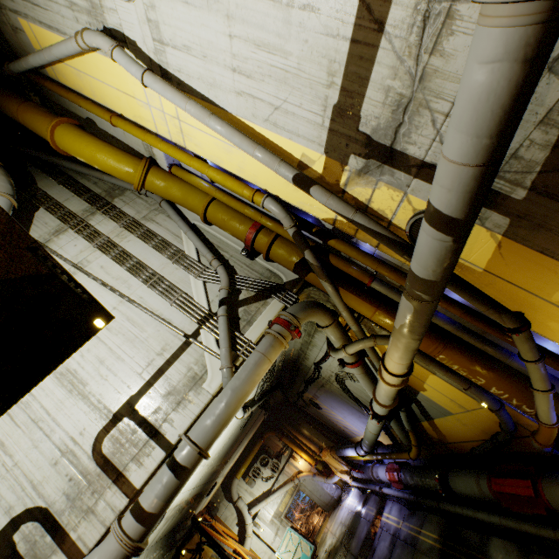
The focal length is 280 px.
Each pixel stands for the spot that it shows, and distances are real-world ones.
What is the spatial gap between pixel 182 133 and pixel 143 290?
3.91m

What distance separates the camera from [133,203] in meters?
8.78

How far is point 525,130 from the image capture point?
117 inches

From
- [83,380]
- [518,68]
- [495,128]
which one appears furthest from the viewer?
[83,380]

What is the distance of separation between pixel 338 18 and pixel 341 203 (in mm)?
2230

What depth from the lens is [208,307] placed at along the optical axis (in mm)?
6902

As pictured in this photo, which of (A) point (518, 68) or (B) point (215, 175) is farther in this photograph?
(B) point (215, 175)

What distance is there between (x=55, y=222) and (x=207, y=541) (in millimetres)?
15448

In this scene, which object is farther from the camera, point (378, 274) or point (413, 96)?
point (378, 274)

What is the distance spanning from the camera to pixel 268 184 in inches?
231

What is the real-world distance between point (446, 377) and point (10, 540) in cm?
865

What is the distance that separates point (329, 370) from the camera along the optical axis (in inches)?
440

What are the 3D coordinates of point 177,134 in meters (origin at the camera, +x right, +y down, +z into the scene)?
(-2.37, -3.36, 6.50)

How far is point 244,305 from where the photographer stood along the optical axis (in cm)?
709

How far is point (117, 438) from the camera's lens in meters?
5.40

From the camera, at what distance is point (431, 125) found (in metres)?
3.43

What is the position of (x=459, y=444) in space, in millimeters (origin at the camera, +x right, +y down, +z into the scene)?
(5737, 5237, 8891)

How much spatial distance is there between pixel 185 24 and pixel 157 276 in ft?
16.8

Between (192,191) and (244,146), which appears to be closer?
(244,146)

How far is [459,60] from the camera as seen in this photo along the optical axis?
2.89 metres

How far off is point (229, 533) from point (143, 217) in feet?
66.6

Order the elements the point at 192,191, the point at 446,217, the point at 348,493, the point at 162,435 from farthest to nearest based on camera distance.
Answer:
1. the point at 348,493
2. the point at 192,191
3. the point at 162,435
4. the point at 446,217

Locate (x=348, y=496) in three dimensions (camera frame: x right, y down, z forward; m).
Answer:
(4.39, 13.71, 17.66)
